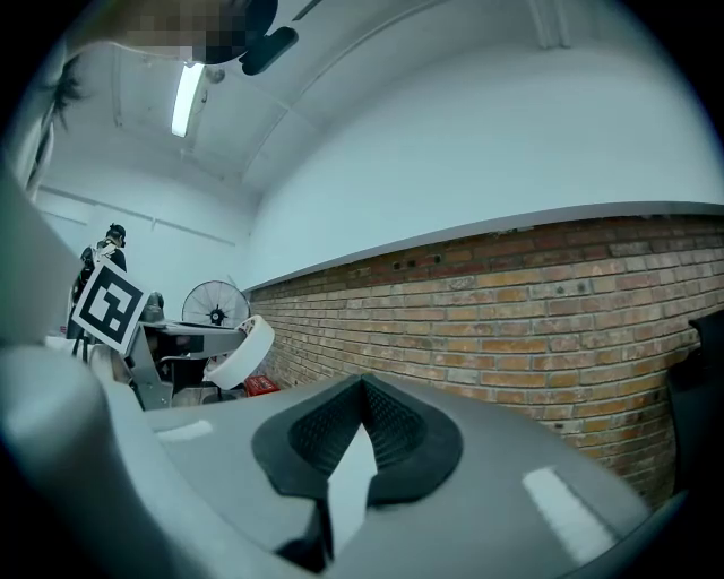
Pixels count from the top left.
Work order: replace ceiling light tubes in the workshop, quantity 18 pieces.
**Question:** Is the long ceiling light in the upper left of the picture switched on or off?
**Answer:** The ceiling light is switched on.

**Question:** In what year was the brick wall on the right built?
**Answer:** The photo does not show this.

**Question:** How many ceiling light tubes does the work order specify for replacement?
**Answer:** 18 pieces

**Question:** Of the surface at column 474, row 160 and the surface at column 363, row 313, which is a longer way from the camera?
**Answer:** The surface at column 363, row 313

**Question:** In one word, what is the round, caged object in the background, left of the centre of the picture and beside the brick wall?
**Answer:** Fan

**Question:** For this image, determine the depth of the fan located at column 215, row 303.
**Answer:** 163.6 centimetres

